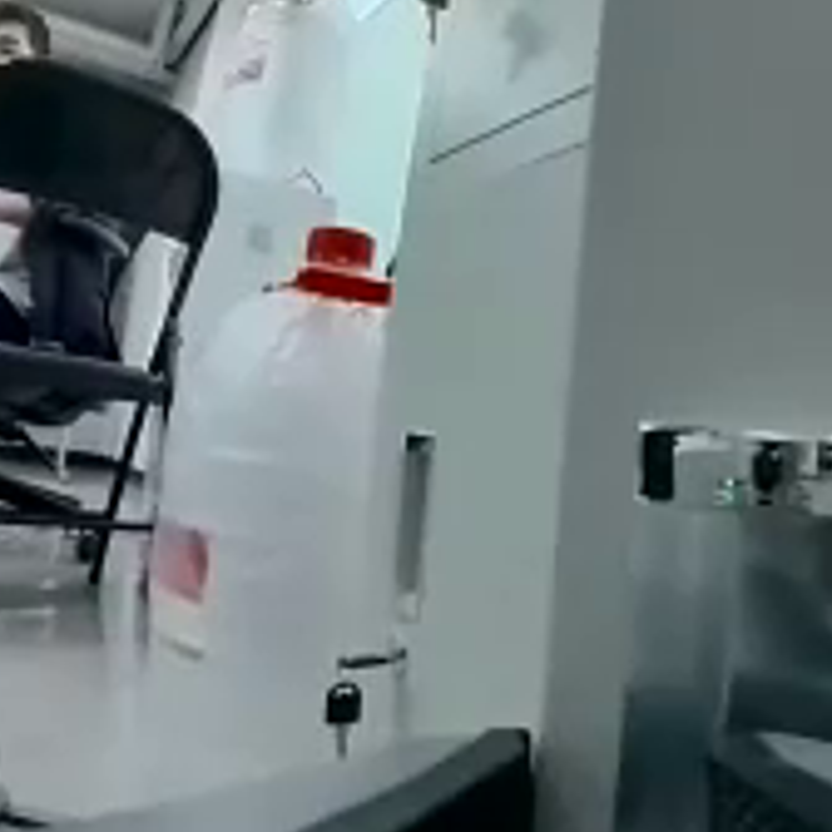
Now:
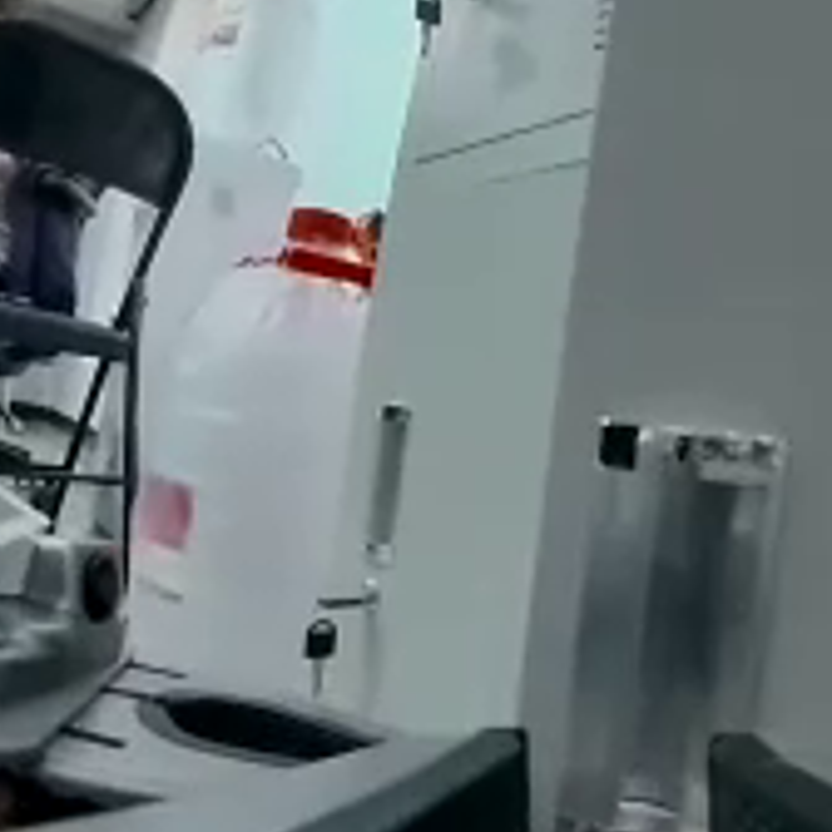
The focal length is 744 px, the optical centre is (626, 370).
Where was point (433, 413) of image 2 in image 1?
[451, 443]
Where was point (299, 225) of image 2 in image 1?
[317, 245]
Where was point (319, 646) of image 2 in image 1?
[342, 710]
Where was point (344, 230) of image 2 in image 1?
[363, 247]
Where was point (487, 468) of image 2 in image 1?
[518, 501]
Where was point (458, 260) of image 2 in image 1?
[478, 266]
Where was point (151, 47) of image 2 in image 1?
[188, 95]
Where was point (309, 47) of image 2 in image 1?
[339, 79]
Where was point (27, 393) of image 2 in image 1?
[82, 442]
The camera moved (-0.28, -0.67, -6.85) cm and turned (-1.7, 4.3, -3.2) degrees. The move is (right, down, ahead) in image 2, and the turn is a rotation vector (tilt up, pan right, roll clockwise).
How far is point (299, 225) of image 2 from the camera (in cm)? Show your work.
Match in image 1: (317, 245)
Lens distortion: too large to triangulate
Depth ≈ 67.1 cm
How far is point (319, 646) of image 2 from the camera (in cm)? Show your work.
Match in image 1: (342, 710)
Lens distortion: too large to triangulate
Depth ≈ 44.9 cm
